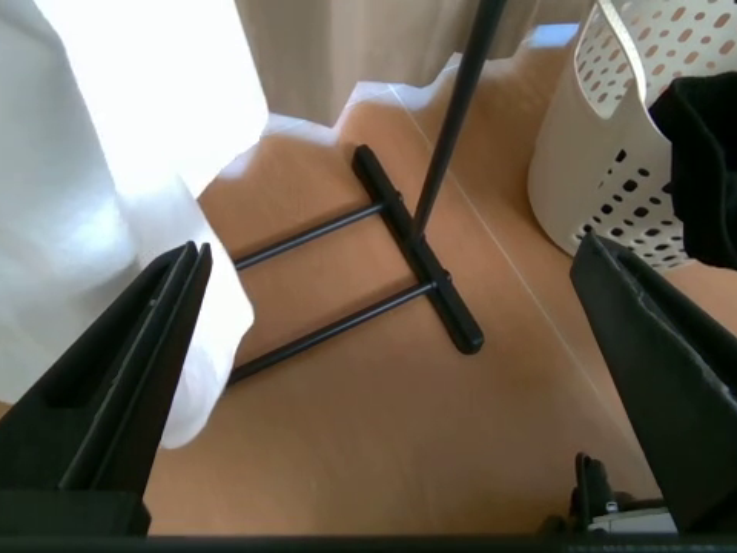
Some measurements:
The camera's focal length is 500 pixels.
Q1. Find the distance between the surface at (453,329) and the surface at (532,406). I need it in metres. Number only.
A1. 0.164

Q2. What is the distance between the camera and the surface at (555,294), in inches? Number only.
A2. 33.4

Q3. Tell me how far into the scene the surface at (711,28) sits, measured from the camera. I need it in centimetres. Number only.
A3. 78.5

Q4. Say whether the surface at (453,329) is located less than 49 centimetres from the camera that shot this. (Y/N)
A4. N

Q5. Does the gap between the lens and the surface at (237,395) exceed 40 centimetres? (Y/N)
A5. Y

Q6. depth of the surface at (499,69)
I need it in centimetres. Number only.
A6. 106.2

